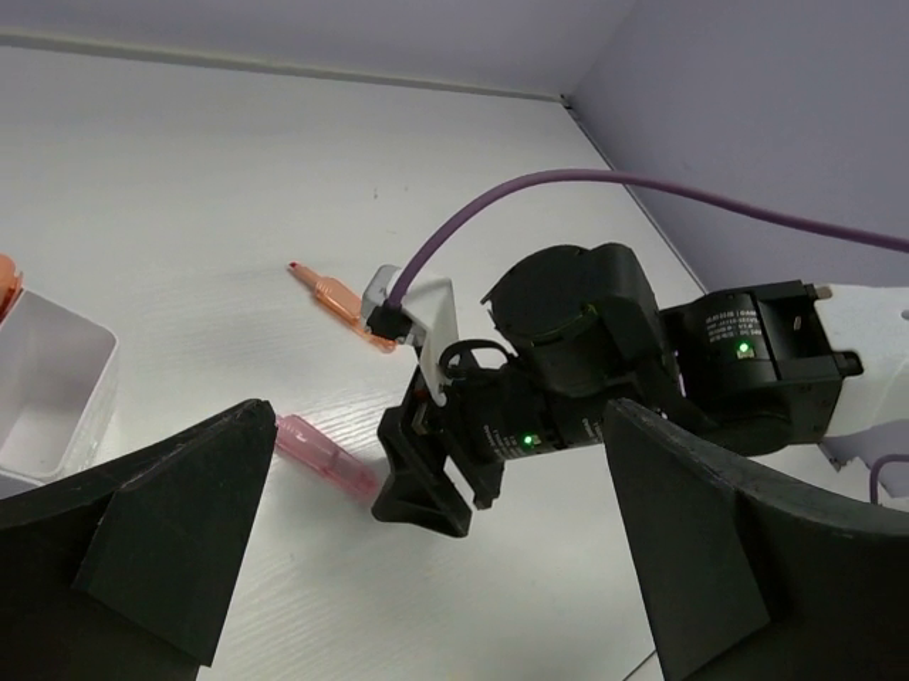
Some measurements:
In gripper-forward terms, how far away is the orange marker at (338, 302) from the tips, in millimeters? ~253 millimeters.
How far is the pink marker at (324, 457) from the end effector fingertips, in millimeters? ~277 millimeters.
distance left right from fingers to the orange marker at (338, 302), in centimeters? Left by 9.7 centimeters.
